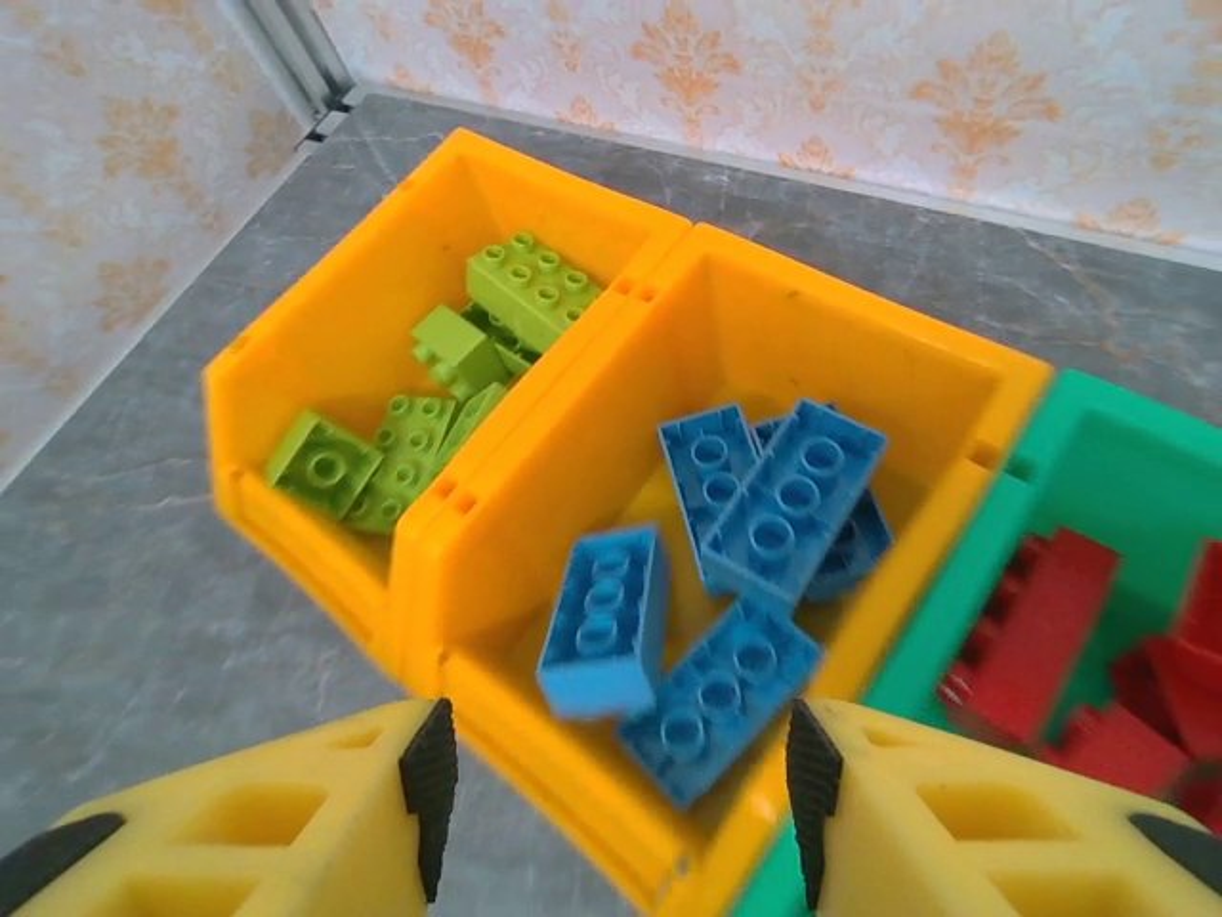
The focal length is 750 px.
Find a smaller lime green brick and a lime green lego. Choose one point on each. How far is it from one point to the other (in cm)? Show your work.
Smaller lime green brick: at (461, 354), depth ≈ 30.7 cm
Lime green lego: at (520, 277), depth ≈ 30.3 cm
Gap across the image ≈ 3.9 cm
Depth gap = 30.7 - 30.3 = 0.4 cm
Total distance = √(gap across the image² + depth gap²) = √(3.9² + 0.4²) = 3.9 cm
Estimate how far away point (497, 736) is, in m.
0.22
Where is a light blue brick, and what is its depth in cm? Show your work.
Position in the image: (718, 698)
Opposite edges: (649, 773), (791, 623)
Apparent size = √((791 - 649)² + (773 - 623)²) = 207 px
Actual size ≈ 6.1 cm
Distance from the camera = focal length × actual size / apparent size = 750 × 6.1 / 207 = 22.1 cm
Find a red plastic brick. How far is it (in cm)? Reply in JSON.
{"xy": [1012, 669], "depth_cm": 20.7}
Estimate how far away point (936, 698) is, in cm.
22.4
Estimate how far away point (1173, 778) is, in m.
0.19
